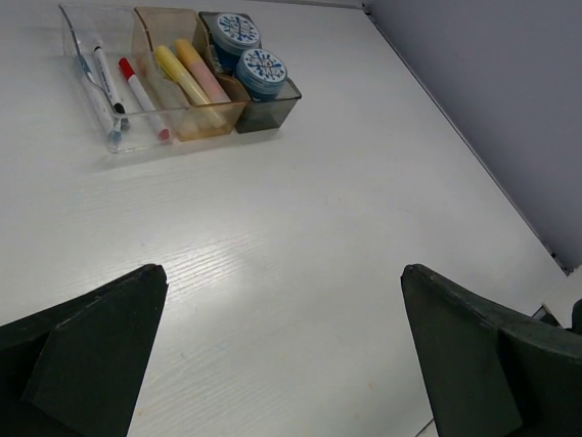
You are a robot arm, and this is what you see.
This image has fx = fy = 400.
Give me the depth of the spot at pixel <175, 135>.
The depth of the spot at pixel <175, 135> is 472 millimetres.
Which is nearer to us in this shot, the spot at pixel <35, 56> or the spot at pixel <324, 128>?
From the camera's viewpoint, the closer of the spot at pixel <35, 56> and the spot at pixel <324, 128> is the spot at pixel <35, 56>.
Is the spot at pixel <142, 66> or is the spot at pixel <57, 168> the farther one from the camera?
In this photo, of the spot at pixel <142, 66> and the spot at pixel <57, 168>, the more distant one is the spot at pixel <142, 66>.
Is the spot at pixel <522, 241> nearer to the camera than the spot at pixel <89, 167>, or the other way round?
Between the spot at pixel <89, 167> and the spot at pixel <522, 241>, the one more in the foreground is the spot at pixel <89, 167>.
